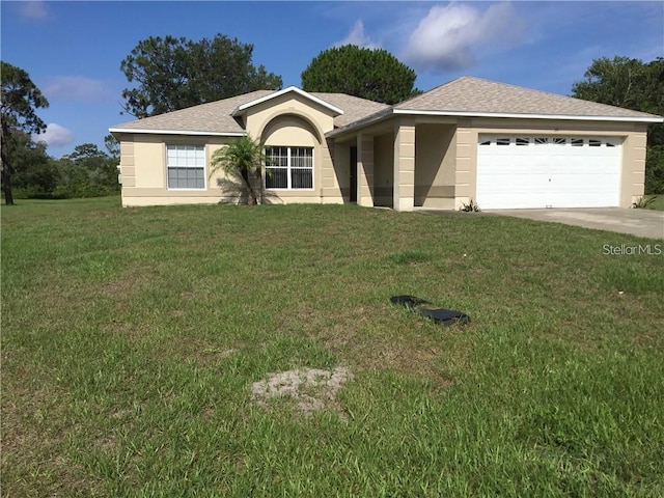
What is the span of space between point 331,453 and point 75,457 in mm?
1331

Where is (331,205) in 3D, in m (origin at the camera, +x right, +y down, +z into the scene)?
(-0.02, -1.58, 18.02)

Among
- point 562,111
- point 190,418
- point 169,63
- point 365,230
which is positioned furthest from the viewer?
point 169,63

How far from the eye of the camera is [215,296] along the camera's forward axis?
18.8ft

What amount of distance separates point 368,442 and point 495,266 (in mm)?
4848

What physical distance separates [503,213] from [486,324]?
426 inches

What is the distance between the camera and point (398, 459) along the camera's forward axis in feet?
8.21

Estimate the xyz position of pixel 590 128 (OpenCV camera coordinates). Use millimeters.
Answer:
(8682, -4054, 16469)

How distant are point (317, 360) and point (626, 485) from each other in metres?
2.16

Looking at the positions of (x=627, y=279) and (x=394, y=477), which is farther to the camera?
(x=627, y=279)

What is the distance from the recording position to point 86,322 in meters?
4.86

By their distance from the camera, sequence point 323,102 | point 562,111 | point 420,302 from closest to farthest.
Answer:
point 420,302, point 562,111, point 323,102

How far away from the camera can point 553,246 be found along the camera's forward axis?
8219mm

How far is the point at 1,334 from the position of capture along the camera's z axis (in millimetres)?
4461

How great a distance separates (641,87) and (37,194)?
55103 millimetres

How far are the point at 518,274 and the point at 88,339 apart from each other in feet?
16.6

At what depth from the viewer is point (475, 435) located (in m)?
2.69

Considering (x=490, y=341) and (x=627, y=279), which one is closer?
(x=490, y=341)

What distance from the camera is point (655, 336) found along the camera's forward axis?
13.9 feet

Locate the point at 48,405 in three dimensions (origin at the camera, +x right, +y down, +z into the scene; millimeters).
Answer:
(-1793, 987, 3104)

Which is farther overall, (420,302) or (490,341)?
(420,302)

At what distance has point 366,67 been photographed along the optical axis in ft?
131

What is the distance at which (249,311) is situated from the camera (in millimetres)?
5090
